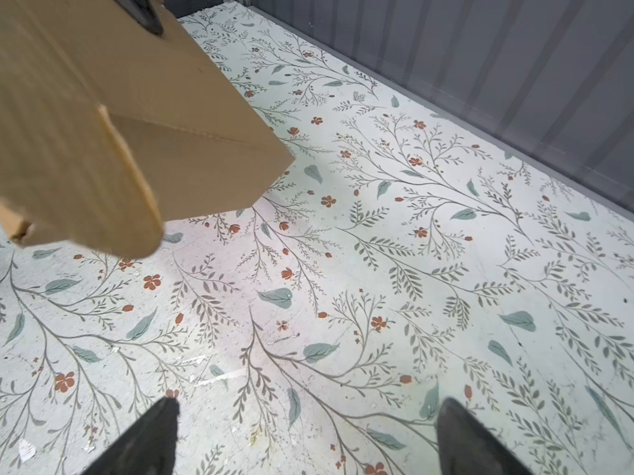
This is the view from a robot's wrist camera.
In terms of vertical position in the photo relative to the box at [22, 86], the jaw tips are further down.
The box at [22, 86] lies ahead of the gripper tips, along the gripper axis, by 1.3 cm.
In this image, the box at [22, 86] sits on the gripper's left.
